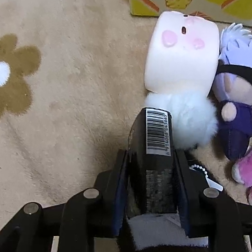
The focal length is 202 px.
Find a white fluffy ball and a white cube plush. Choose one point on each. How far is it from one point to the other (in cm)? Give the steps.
White fluffy ball: pixel (189, 116), depth ≈ 13.7 cm
White cube plush: pixel (179, 57), depth ≈ 13.5 cm
Difference in the image plane ≈ 4.1 cm
Depth difference = 13.7 - 13.5 = 0.2 cm
Distance = sqrt(difference in the image plane^2 + depth difference^2) = sqrt(4.1^2 + 0.2^2) = 4.1 cm
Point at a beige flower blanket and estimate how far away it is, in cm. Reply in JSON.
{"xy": [29, 21], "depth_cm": 20.2}
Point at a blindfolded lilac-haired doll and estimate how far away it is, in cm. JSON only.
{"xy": [242, 73], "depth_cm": 14.2}
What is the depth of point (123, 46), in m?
0.197
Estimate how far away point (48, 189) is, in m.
0.151
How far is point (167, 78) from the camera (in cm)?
14.3
